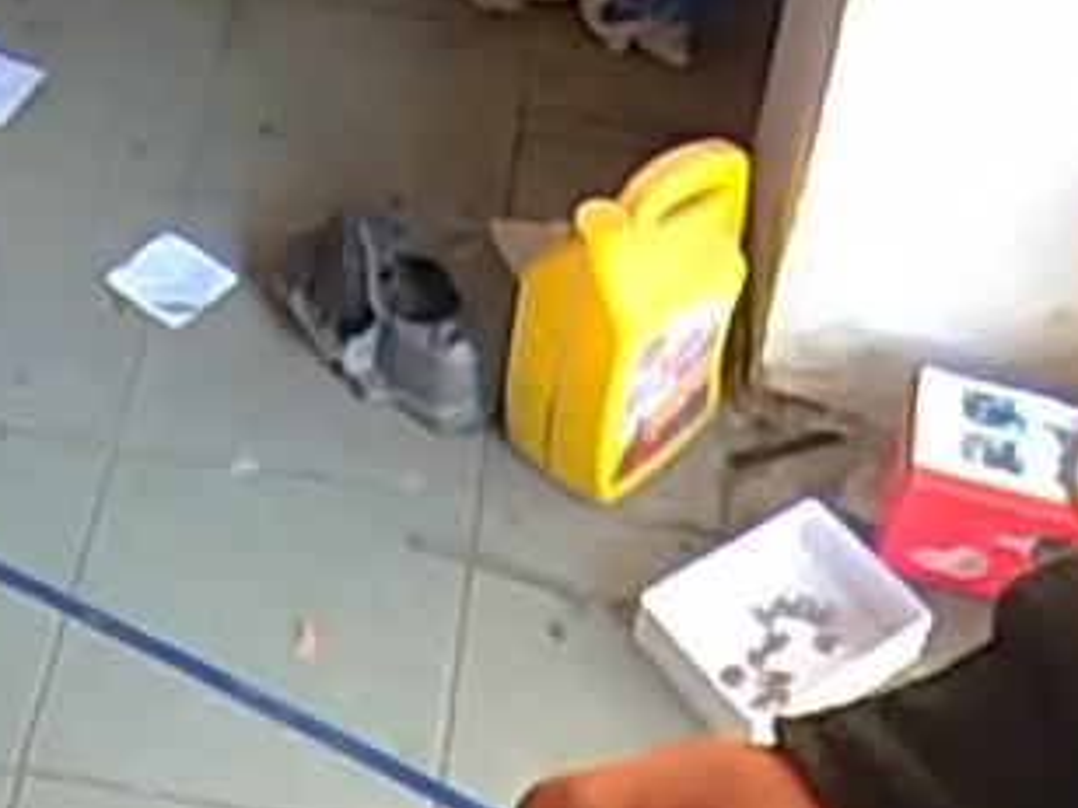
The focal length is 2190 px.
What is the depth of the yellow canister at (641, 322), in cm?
175.8
